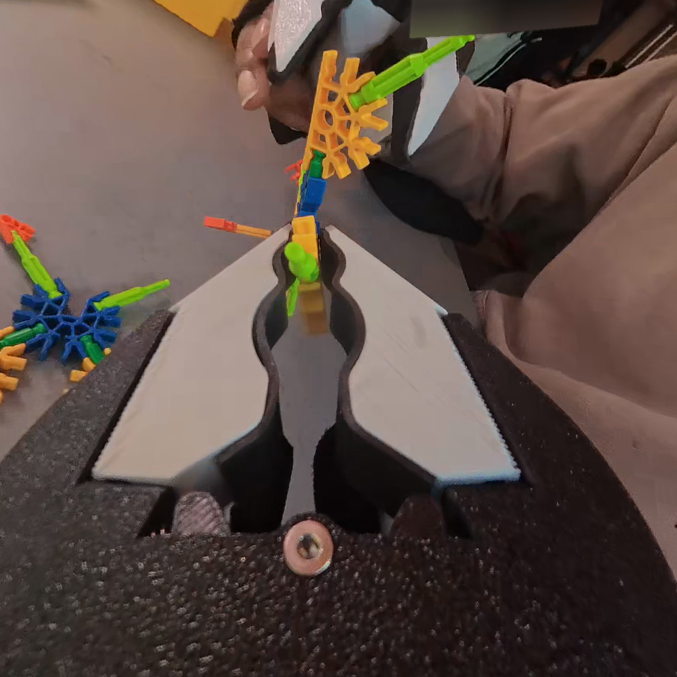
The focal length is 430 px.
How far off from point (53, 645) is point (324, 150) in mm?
126

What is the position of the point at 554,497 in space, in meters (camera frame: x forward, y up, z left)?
(0.068, -0.022, -0.031)

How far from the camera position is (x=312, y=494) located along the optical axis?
20.4 centimetres

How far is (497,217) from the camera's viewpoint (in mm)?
453

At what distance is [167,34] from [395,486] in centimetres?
42.6

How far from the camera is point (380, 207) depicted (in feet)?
1.31

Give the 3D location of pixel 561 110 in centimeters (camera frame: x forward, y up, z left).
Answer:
(37.2, 20.9, -20.1)

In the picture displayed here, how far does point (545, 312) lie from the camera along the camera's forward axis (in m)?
0.35

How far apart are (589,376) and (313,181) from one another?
254 millimetres

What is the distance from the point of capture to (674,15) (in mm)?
4606

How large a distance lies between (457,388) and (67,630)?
0.210 ft

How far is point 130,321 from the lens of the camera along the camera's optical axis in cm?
19.0

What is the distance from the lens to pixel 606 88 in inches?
13.91

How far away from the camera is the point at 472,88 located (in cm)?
35.7

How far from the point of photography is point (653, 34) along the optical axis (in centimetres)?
466.4

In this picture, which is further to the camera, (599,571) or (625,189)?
(625,189)

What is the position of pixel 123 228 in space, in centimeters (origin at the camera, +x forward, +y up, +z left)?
(21.1, 5.9, 11.3)

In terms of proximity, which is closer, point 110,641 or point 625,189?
point 110,641
